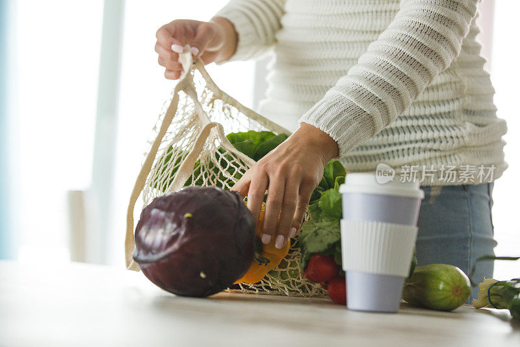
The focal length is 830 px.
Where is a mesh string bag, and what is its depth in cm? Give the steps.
Location: (207, 163)
Edge pixels: (179, 55), (271, 293)
Size in the image = sqrt((271 - 179)^2 + (293 - 55)^2) = 255 px
Actual size ≈ 36.9 cm
Depth = focal length * actual size / size in the image = 830 * 36.9 / 255 = 120.1 cm
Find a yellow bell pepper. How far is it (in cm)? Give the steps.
Location: (267, 253)
Edge pixels: (255, 282), (264, 206)
Size in the image = sqrt((264 - 255)^2 + (282 - 206)^2) = 77 px
Actual size ≈ 9.4 cm
Depth = focal length * actual size / size in the image = 830 * 9.4 / 77 = 101.3 cm
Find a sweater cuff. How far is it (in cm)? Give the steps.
Location: (341, 122)
Edge pixels: (310, 109), (372, 135)
Size in the image = sqrt((372 - 310)^2 + (135 - 109)^2) = 67 px
Actual size ≈ 9.1 cm
Depth = focal length * actual size / size in the image = 830 * 9.1 / 67 = 112.7 cm
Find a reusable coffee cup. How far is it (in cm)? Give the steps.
Location: (377, 239)
Edge pixels: (373, 310), (374, 174)
Size in the image = sqrt((374 - 373)^2 + (310 - 174)^2) = 136 px
Actual size ≈ 14.8 cm
Depth = focal length * actual size / size in the image = 830 * 14.8 / 136 = 90.3 cm
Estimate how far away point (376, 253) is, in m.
0.890
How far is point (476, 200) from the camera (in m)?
1.365
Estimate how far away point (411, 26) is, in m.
1.133
